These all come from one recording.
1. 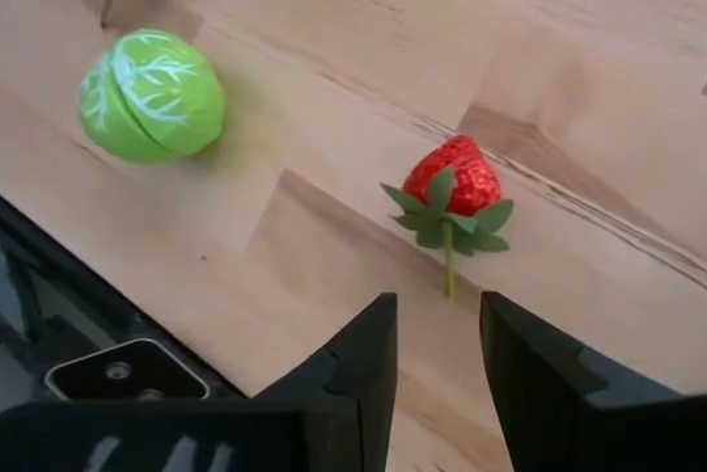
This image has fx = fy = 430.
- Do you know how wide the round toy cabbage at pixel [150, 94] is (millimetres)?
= 49
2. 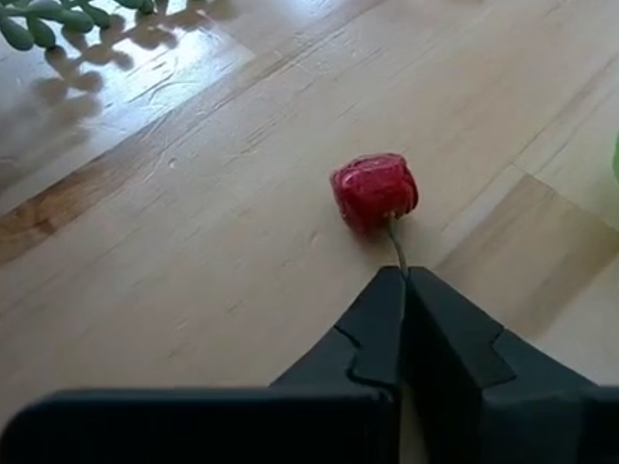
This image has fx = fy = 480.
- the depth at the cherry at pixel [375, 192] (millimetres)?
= 113
